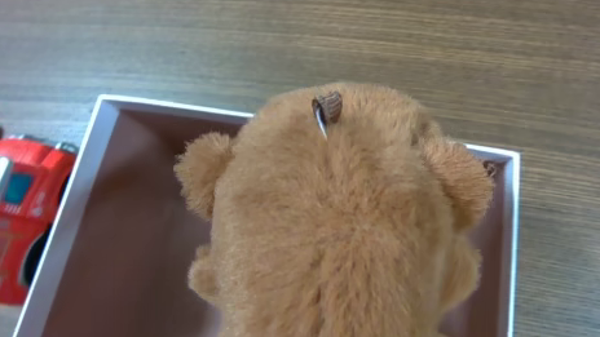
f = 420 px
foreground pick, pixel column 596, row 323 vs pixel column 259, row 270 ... pixel column 259, row 270
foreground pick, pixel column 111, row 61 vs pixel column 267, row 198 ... pixel column 267, row 198
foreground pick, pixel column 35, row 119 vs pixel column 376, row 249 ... pixel column 376, row 249
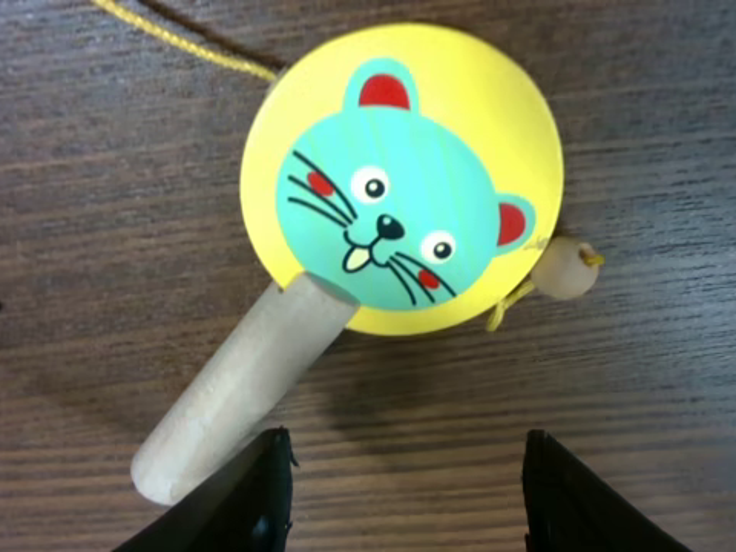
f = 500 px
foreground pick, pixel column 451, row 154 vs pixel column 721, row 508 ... pixel column 451, row 154
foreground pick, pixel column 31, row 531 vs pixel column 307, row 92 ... pixel column 307, row 92
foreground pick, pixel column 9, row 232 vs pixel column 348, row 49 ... pixel column 348, row 49
